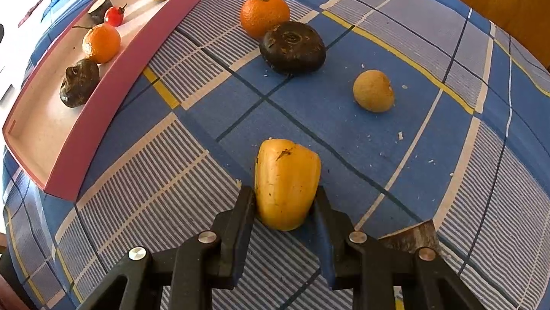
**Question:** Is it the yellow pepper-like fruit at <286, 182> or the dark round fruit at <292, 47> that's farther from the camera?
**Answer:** The dark round fruit, it's more distant.

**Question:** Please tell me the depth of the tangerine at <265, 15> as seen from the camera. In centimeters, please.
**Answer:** That's 16.2 centimeters.

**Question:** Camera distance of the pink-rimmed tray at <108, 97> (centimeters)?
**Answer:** The pink-rimmed tray at <108, 97> sits about 13.6 centimeters away.

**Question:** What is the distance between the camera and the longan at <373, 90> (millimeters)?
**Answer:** 137 millimeters, roughly.

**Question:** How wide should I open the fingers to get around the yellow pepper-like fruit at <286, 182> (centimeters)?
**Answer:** Looks like 3.0 centimeters.

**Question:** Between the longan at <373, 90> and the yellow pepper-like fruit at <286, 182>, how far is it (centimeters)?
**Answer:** The distance is about 8.0 centimeters.

